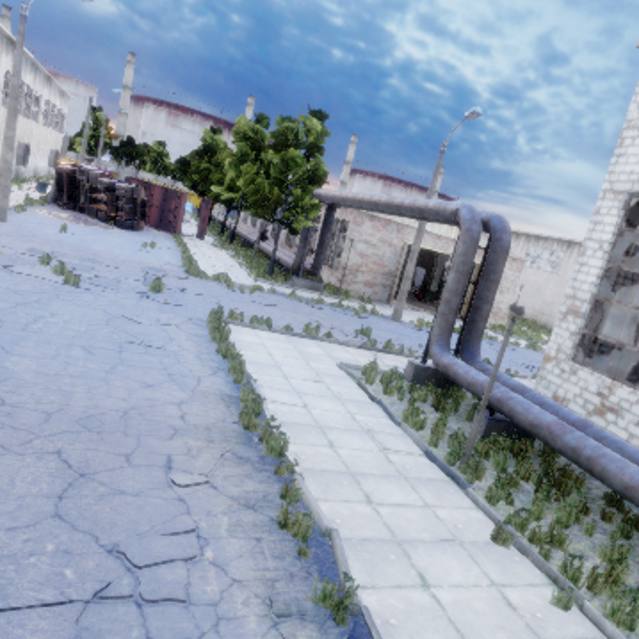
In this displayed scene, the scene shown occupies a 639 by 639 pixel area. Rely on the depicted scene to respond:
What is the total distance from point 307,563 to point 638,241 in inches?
625

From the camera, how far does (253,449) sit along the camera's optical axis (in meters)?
9.37

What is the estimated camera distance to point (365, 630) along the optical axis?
550 centimetres

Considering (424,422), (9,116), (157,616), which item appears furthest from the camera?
(9,116)

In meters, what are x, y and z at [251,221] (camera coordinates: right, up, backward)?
(-7.23, 10.73, -67.50)

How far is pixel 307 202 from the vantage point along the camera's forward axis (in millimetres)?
31077

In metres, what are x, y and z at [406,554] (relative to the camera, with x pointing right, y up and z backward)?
(1.15, -3.09, -7.10)

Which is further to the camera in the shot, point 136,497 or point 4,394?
point 4,394

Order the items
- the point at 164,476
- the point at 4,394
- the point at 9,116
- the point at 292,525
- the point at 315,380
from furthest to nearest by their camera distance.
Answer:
the point at 9,116 > the point at 315,380 > the point at 4,394 > the point at 164,476 > the point at 292,525

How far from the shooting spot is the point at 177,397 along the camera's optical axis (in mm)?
10949

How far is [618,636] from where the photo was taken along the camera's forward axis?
19.6 feet

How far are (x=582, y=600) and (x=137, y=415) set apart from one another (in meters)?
7.29

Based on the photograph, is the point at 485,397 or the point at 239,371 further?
the point at 239,371

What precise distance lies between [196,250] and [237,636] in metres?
34.4

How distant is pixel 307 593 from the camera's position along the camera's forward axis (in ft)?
19.1

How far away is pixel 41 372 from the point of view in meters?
10.7

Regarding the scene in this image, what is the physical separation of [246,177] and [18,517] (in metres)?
25.7

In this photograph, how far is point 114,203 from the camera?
39245 mm

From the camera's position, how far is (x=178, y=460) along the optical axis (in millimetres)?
8429

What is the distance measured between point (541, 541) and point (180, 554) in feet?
17.3

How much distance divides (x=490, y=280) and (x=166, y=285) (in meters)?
12.4

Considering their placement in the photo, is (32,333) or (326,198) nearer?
(32,333)

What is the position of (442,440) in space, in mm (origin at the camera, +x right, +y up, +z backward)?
(2708, -2671, -12019)
